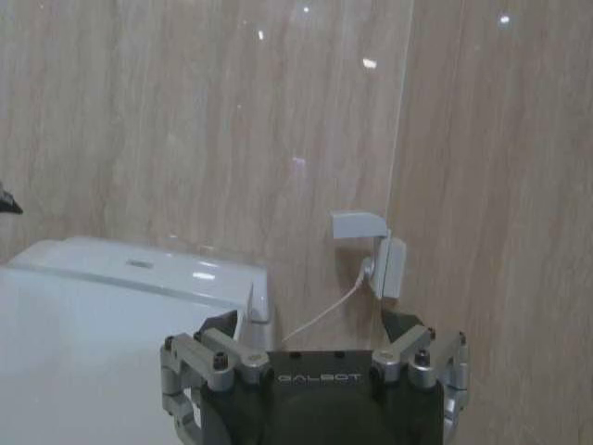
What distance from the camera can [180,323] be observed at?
0.389 meters

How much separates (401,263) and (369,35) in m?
0.423

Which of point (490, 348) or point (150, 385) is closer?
point (150, 385)

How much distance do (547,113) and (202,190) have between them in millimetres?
632

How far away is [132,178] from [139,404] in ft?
1.642

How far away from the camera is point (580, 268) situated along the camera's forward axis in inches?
11.03

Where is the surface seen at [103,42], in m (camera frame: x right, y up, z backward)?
(-0.443, 0.313, -0.676)

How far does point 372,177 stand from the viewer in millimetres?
723

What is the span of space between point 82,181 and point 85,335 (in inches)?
17.66

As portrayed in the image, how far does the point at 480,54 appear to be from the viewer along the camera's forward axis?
0.480 metres

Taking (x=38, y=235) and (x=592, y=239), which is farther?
(x=38, y=235)

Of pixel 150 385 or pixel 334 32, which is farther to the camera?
pixel 334 32

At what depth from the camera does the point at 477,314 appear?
41.0 centimetres

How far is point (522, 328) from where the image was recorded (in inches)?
13.24

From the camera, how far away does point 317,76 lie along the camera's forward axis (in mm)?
711

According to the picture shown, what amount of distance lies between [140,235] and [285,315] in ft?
1.226

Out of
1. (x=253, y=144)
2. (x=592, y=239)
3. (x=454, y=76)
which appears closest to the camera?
(x=592, y=239)

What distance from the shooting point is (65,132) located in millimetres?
683

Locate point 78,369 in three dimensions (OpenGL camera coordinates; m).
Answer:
(-0.244, -0.119, -0.329)

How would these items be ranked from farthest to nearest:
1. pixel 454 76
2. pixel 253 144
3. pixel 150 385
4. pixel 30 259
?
pixel 253 144, pixel 454 76, pixel 30 259, pixel 150 385

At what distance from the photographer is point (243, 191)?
28.04 inches

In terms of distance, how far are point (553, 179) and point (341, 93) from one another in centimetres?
47.6

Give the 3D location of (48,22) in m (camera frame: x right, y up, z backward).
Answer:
(-0.570, 0.348, -0.682)
